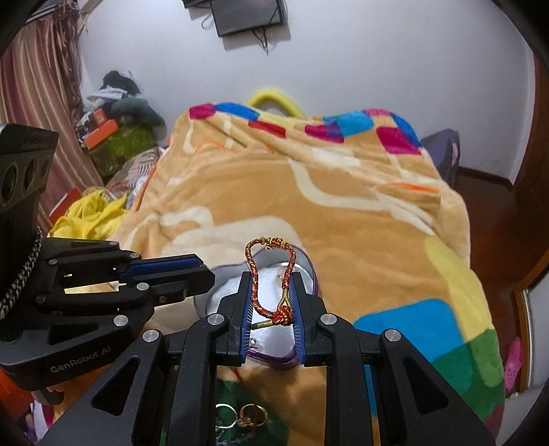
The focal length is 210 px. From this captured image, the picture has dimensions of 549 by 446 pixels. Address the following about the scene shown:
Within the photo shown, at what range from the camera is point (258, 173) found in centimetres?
28.2

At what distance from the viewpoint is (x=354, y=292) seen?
6.63 inches

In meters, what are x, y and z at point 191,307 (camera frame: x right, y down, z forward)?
(-0.074, 0.078, 0.185)

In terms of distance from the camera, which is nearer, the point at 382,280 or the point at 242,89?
the point at 382,280

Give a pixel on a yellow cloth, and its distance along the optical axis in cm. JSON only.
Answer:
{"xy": [89, 216], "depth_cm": 50.6}

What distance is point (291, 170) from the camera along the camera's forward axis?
0.284m

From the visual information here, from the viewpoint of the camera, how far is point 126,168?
0.995 metres

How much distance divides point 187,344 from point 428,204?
0.386 meters

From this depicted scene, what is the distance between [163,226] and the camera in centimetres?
27.5

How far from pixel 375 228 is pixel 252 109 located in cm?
61.3

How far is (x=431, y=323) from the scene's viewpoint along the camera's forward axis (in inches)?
4.98

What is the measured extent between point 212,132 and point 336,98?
0.936 meters

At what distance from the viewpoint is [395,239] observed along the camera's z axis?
0.198m

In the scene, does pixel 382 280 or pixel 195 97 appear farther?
pixel 195 97

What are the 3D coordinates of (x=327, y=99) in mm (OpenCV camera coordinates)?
(365, -774, 1084)

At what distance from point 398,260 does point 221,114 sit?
56.7cm

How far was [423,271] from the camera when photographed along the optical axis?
16.0cm

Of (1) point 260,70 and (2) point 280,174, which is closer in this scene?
(2) point 280,174

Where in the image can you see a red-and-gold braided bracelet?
(254, 292)
